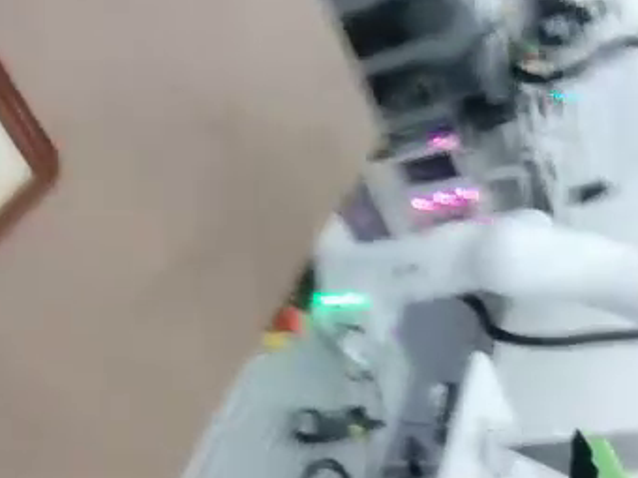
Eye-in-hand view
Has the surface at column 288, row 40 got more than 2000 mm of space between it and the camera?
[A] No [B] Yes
A
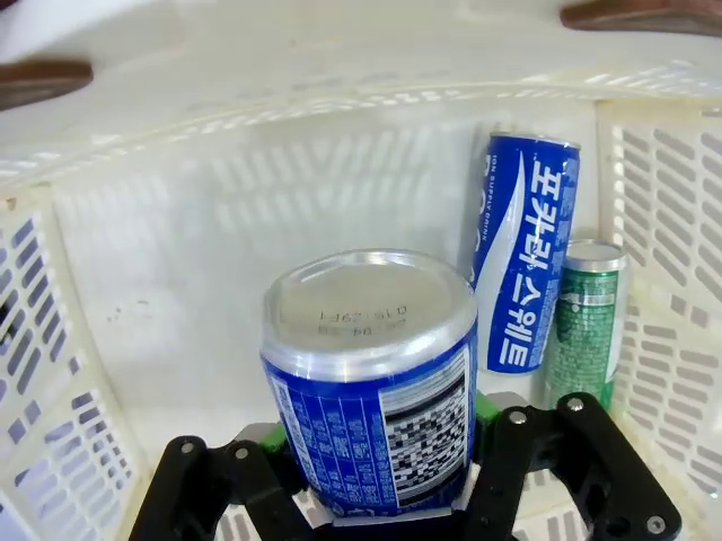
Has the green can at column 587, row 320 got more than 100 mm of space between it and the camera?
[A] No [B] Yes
B
